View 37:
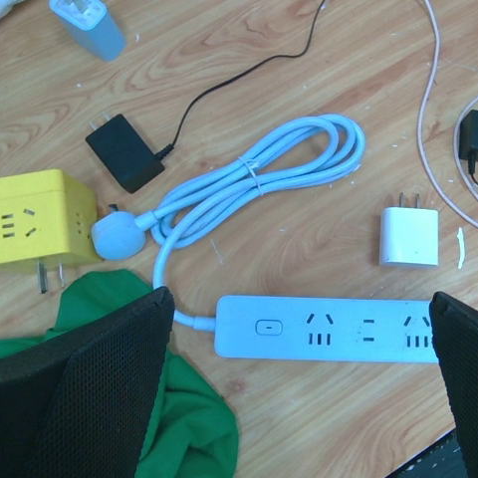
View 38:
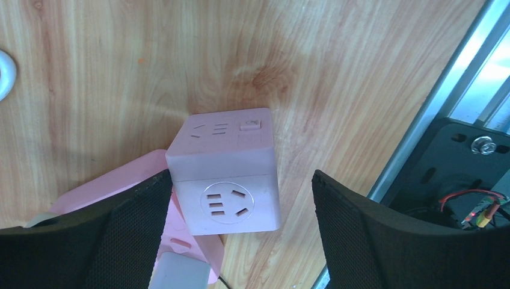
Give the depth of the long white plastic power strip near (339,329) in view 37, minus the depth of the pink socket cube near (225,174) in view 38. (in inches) 6.6
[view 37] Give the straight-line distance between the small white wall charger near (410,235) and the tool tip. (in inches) 7.5
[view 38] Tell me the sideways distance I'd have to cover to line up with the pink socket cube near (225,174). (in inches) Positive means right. -0.3
